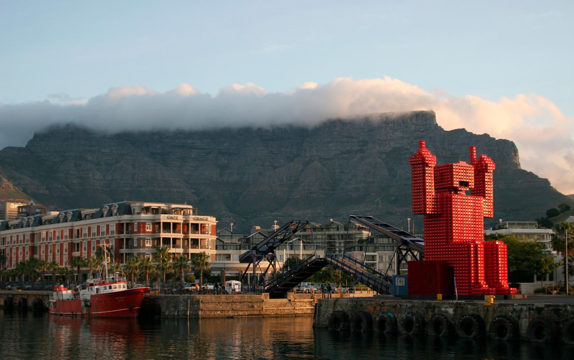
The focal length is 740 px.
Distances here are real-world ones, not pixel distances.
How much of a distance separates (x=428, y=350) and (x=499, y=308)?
23.7 feet

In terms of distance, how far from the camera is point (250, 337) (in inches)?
2869

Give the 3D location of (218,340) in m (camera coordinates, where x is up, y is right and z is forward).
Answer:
(-15.22, -6.52, 70.38)

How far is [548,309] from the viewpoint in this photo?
189 feet

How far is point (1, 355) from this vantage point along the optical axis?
61062mm

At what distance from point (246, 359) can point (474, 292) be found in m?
24.2

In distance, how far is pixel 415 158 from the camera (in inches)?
2886

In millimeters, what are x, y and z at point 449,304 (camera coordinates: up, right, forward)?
(-10881, 14178, 64875)

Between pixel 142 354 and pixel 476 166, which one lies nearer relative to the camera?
pixel 142 354

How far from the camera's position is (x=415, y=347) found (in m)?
60.7

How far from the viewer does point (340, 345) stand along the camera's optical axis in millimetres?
64500

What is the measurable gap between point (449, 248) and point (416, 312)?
26.2 ft

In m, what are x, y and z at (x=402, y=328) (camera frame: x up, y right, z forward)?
(-13.48, 10.54, 67.50)

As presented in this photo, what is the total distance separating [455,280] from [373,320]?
8.61m

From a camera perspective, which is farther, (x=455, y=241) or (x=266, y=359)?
(x=455, y=241)

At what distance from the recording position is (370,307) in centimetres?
7206

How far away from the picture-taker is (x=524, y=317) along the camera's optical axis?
59562 millimetres

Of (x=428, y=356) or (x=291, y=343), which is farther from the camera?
(x=291, y=343)

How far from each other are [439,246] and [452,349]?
15.7 m

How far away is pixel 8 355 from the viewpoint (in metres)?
61.3

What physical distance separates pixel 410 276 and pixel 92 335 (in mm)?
33602
